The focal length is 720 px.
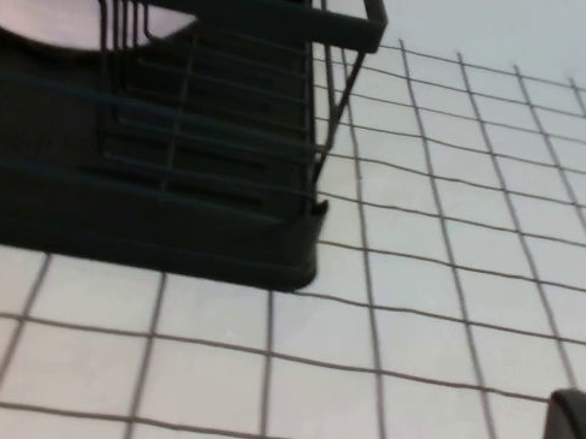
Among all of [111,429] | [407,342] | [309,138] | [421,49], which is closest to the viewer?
[111,429]

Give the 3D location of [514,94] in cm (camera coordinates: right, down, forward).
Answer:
(14.8, -8.4, 49.0)

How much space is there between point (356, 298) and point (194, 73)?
0.160m

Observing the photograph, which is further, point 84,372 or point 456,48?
point 456,48

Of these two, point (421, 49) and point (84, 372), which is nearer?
point (84, 372)

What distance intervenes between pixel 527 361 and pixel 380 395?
2.95 inches

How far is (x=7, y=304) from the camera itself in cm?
26.8

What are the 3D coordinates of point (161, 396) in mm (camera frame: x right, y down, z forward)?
(-46, 62, 254)

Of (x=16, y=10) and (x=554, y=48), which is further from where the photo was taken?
(x=554, y=48)

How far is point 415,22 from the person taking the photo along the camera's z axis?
499mm

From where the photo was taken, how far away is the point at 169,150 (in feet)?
1.093

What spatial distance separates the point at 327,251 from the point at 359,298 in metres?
0.029

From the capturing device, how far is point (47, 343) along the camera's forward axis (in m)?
0.259

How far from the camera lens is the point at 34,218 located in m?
0.292

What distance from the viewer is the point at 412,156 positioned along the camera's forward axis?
0.405m

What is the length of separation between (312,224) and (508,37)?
0.280m

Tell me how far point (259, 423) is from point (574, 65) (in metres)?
0.381

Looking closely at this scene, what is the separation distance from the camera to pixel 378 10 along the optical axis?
0.254 m

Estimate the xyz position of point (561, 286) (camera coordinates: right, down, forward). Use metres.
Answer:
(0.131, 0.033, 0.355)

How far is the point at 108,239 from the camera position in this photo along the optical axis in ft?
0.962

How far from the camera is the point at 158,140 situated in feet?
1.120

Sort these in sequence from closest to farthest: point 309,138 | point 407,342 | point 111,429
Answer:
point 111,429 < point 407,342 < point 309,138

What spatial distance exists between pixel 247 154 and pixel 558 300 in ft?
0.539
